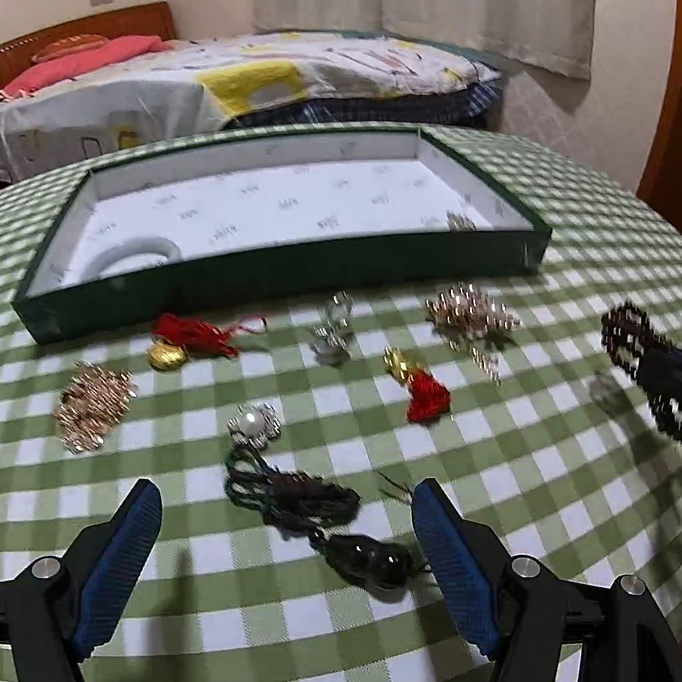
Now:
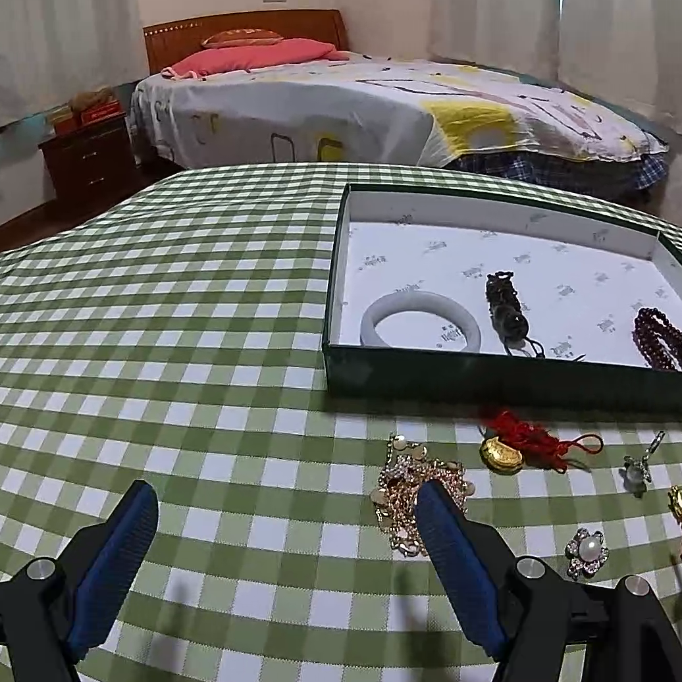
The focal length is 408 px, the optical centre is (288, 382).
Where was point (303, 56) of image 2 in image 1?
[127, 53]
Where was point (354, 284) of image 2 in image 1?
[85, 252]
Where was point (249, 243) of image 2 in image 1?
[14, 244]
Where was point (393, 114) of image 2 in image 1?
[172, 93]
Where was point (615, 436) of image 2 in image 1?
[311, 315]
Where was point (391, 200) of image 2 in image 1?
[129, 172]
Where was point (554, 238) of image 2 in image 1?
[298, 163]
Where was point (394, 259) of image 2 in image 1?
[125, 221]
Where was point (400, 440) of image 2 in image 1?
[84, 364]
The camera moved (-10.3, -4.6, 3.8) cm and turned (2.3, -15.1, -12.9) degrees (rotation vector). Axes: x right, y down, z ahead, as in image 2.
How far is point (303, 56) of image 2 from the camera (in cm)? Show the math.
Match in image 1: (127, 53)
Lens distortion: too large to triangulate
Estimated depth ≈ 162.0 cm
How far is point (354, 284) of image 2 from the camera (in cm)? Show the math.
Match in image 1: (85, 252)
Lens distortion: too large to triangulate
Estimated depth ≈ 27.0 cm
